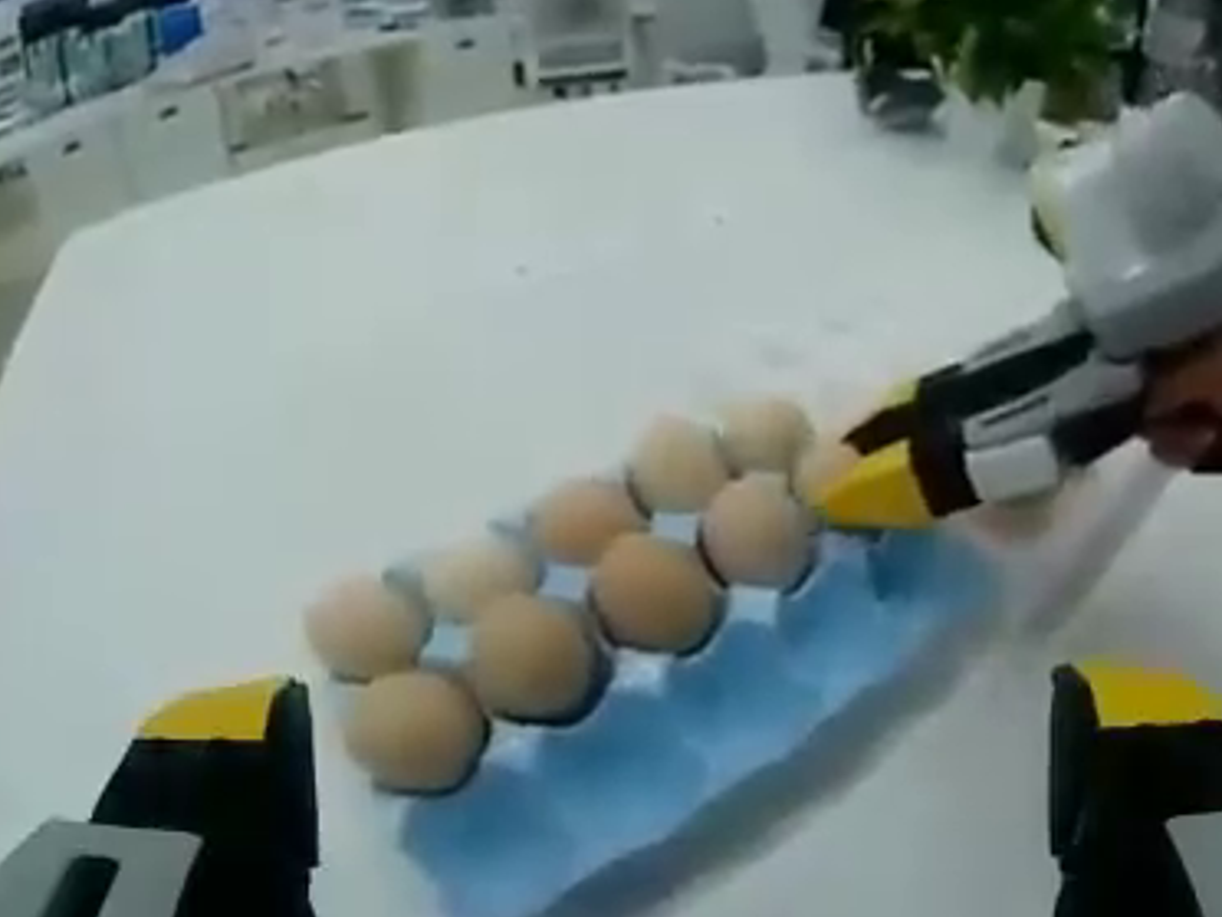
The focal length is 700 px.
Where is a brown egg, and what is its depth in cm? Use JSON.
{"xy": [655, 593], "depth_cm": 22.9}
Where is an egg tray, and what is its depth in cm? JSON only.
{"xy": [560, 803], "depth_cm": 17.9}
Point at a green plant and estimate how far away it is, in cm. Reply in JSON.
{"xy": [1006, 14], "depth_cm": 73.6}
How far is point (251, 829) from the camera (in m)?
0.06
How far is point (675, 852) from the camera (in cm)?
18.9
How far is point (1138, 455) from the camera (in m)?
0.35
